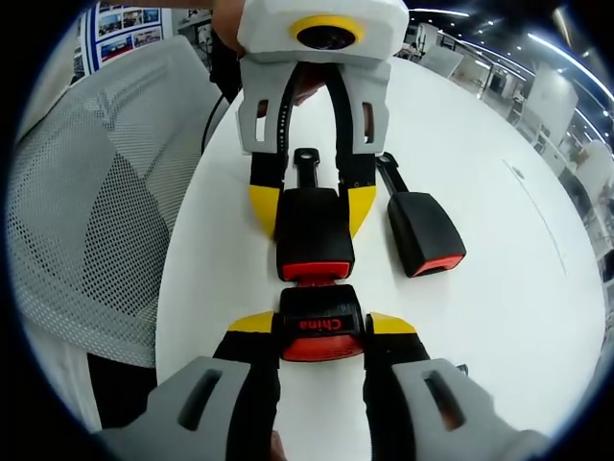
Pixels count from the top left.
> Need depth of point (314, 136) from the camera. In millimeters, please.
249 millimeters.
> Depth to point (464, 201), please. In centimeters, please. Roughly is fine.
20 centimeters.
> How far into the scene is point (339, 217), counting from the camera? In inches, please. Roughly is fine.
6 inches.
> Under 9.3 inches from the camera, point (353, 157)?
Yes.
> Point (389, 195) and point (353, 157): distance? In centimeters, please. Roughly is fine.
8 centimeters.
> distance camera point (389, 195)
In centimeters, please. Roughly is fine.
19 centimeters.
